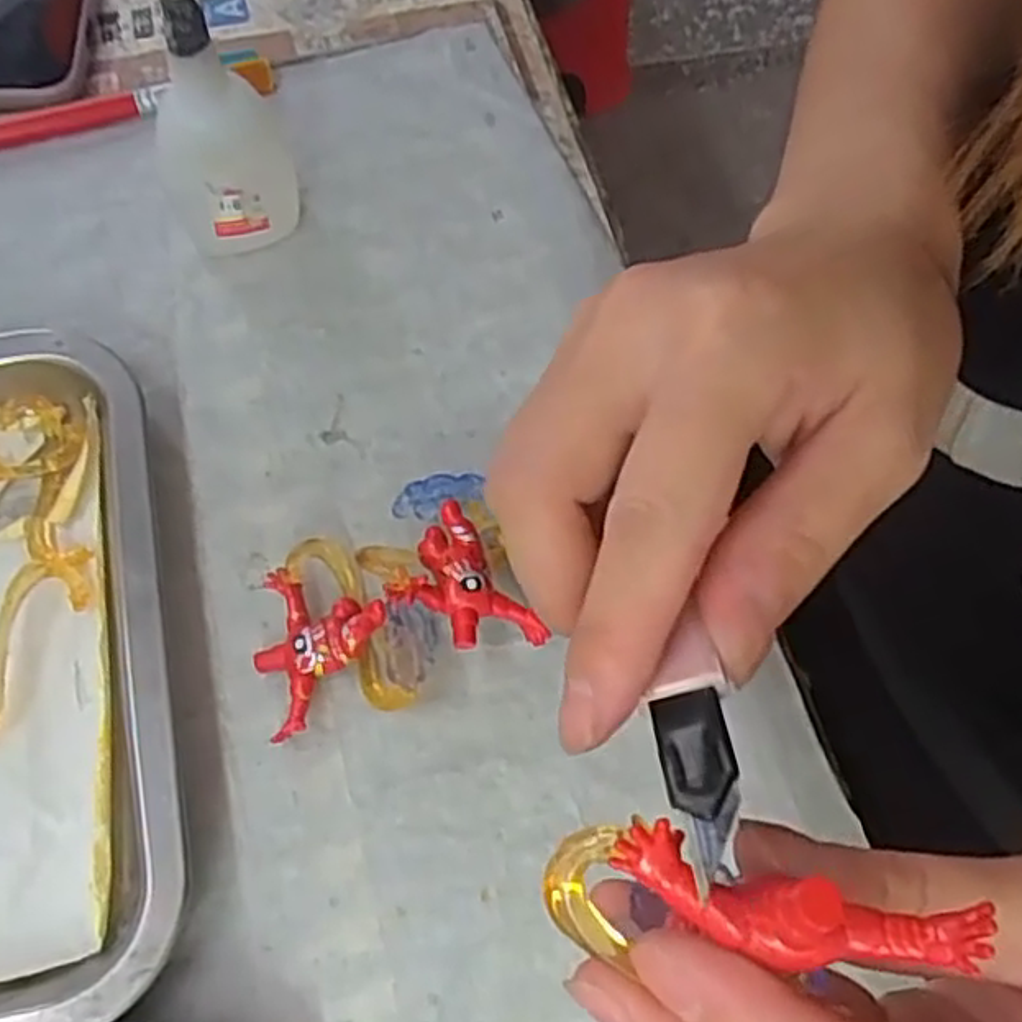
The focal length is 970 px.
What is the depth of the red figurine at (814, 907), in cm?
13.1
